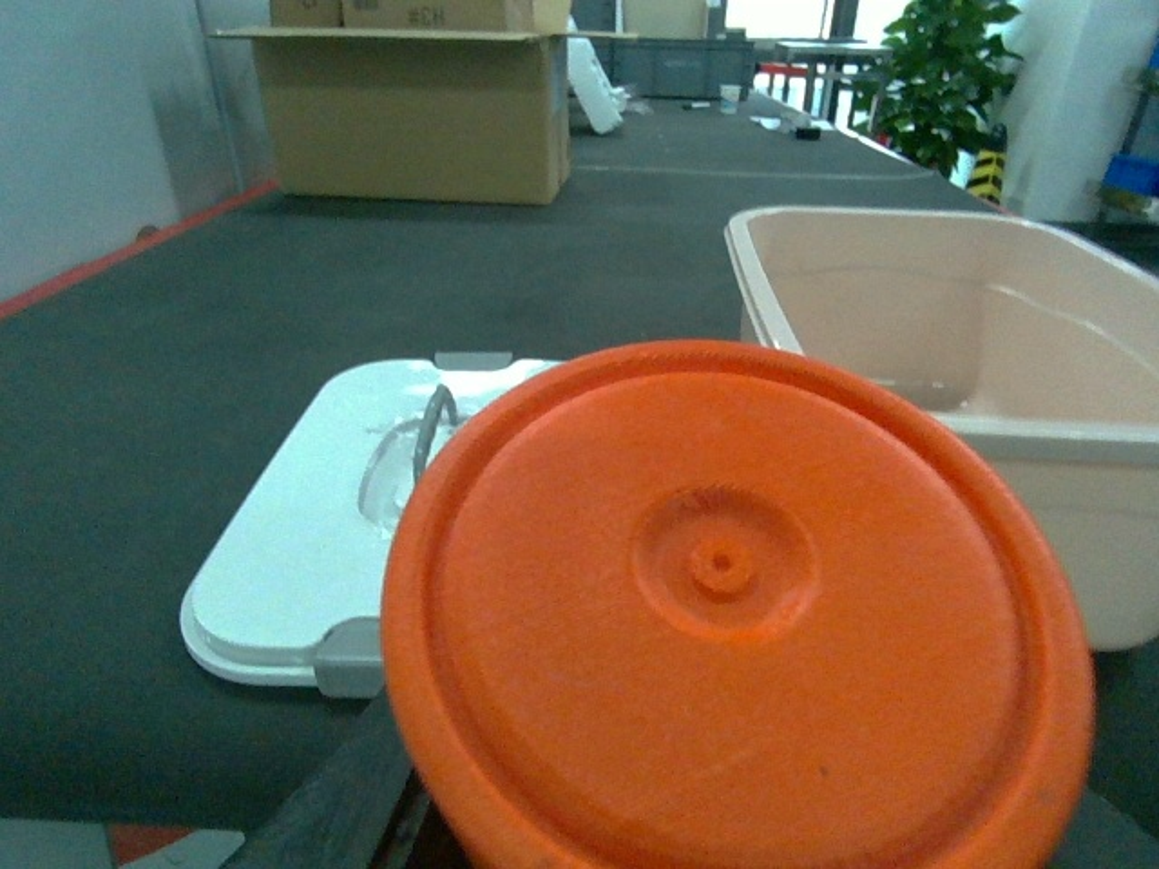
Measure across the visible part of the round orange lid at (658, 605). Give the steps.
Real size ≈ 6.1 cm
Edges: (384, 605), (1074, 605)
Size in the image = 1074 - 384 = 690 px
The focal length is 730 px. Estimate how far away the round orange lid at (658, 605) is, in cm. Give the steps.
Depth = focal length · real size / size in the image = 730 · 6.1 / 690 = 6.5 cm
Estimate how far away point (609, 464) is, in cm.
6.6
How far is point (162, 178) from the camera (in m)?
1.07
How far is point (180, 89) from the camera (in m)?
1.11
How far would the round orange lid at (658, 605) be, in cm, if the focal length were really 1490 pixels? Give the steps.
Depth = focal length · real size / size in the image = 1490 · 6.1 / 690 = 13.2 cm
